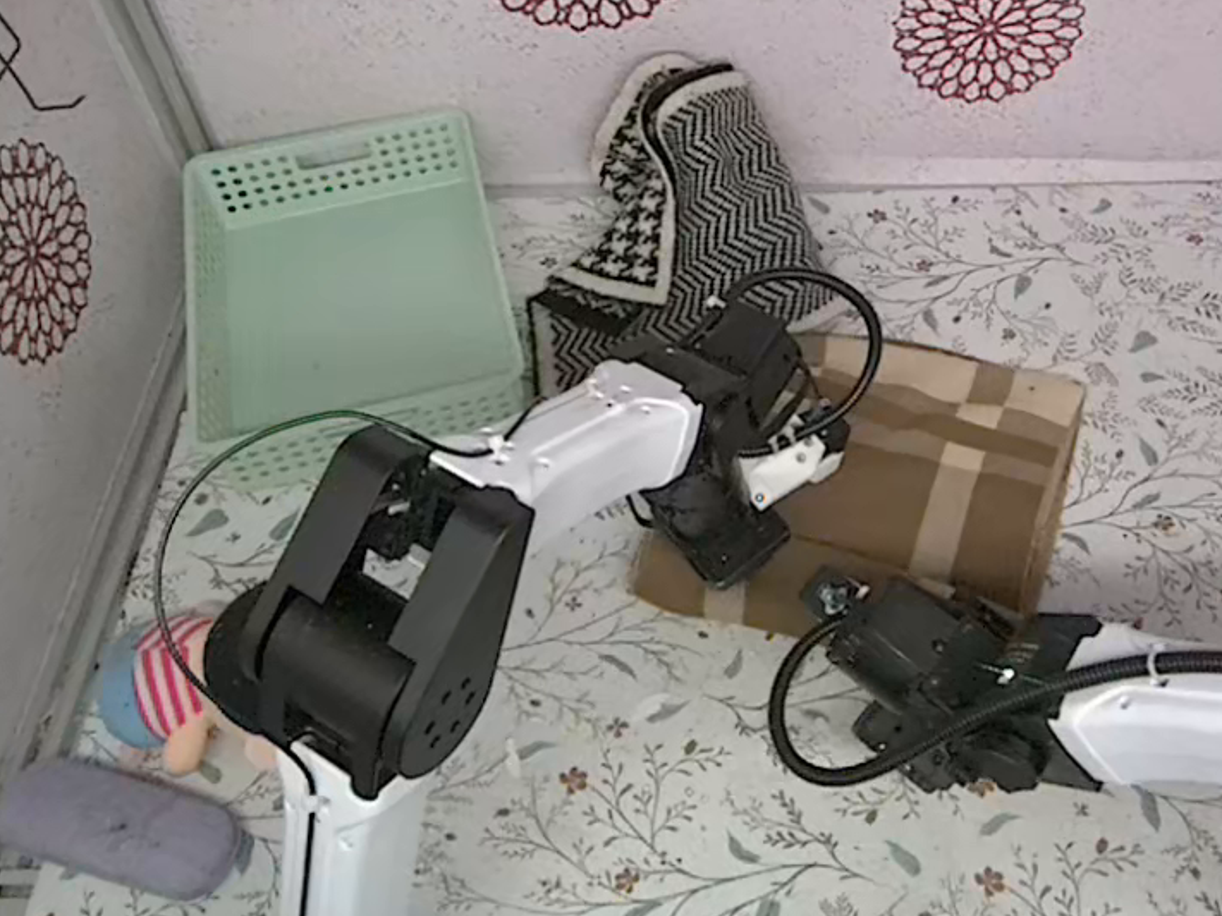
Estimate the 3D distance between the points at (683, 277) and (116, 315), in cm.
48.1
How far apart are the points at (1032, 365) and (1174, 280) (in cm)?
17.0
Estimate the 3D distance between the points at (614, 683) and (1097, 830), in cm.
35.0
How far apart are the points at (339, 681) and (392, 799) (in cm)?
6.3
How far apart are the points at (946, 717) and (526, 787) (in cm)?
33.4
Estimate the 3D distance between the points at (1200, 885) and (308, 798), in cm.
58.0
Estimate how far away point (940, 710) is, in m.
0.688
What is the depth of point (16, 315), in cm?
95.9
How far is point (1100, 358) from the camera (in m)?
1.120
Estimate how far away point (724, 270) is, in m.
1.094
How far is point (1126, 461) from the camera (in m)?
1.047
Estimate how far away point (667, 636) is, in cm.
95.0
